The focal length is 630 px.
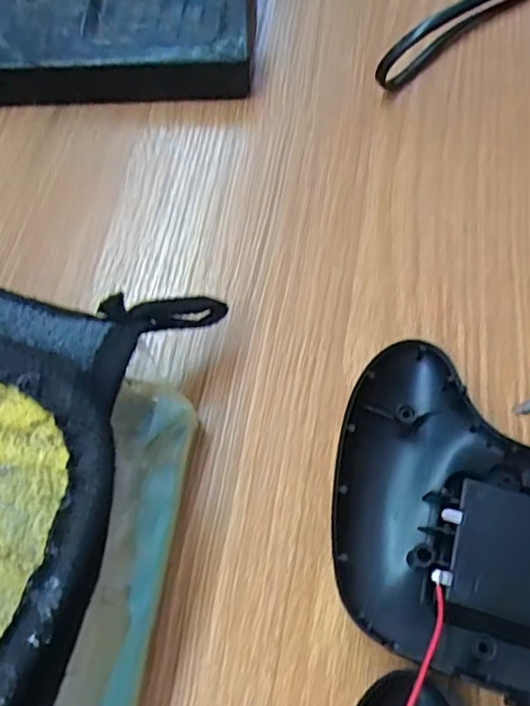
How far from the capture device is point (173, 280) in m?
0.233

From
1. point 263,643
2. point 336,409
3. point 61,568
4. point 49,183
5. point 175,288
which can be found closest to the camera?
point 61,568

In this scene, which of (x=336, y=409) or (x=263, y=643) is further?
(x=336, y=409)

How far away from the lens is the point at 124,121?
0.886ft

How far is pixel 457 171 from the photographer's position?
252 millimetres

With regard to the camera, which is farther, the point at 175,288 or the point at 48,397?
the point at 175,288

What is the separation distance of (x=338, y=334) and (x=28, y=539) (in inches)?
4.87

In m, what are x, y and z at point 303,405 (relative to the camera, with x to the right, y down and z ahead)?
(0.013, 0.017, 0.209)

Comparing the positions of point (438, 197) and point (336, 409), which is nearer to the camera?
point (336, 409)

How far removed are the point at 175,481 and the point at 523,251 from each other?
151 mm

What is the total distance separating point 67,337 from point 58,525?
0.057 meters

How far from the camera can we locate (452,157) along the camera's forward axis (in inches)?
10.03

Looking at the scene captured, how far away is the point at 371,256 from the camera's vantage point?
235mm

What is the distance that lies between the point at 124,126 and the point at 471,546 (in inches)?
8.38

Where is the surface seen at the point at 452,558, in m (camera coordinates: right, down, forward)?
(0.052, 0.057, 0.176)

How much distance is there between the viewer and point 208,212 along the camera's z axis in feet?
0.811

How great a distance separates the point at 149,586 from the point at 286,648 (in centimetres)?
4.3

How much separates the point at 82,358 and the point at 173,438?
1.56 inches

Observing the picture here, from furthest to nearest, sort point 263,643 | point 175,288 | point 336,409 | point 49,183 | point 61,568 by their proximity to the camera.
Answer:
point 49,183, point 175,288, point 336,409, point 263,643, point 61,568

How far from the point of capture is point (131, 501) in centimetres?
18.2

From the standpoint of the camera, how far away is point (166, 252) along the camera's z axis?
0.784 feet

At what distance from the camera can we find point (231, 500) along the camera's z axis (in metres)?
0.196

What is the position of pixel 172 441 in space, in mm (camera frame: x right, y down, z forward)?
(-28, 27, 192)
